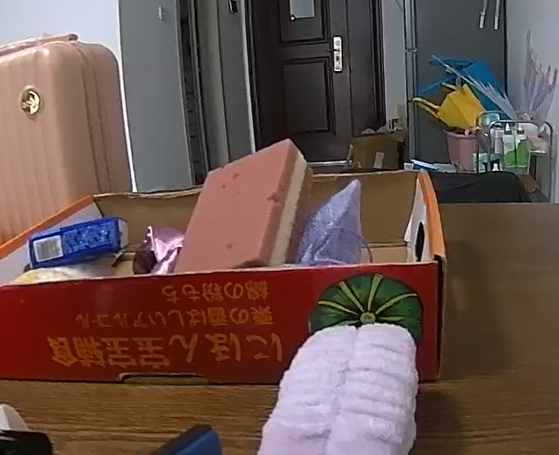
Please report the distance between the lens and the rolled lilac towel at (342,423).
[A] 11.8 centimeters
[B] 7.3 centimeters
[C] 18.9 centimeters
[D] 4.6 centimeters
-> C
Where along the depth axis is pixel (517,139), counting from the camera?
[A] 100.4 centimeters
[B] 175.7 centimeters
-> B
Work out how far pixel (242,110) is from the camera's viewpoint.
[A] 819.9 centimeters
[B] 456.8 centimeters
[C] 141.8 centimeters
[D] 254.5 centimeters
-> B
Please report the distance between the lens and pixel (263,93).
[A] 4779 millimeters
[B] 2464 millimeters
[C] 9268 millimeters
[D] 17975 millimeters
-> A
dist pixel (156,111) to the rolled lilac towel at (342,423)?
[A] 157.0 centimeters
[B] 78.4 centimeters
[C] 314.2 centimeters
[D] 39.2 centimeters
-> C
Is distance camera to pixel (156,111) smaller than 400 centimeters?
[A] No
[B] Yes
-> B
